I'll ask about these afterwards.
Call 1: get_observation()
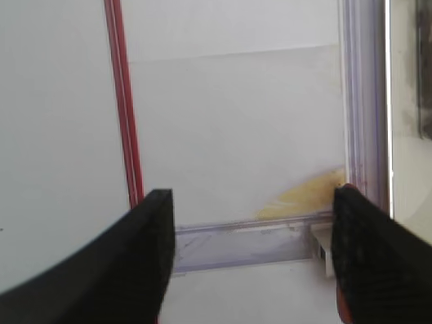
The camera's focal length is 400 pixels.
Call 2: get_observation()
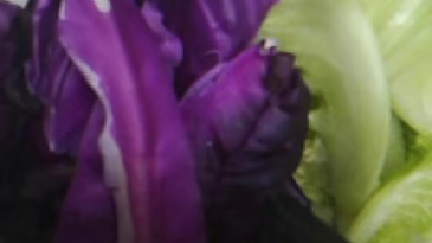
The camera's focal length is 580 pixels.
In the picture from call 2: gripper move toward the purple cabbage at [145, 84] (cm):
left: 0.1, up: 2.9, forward: 1.5
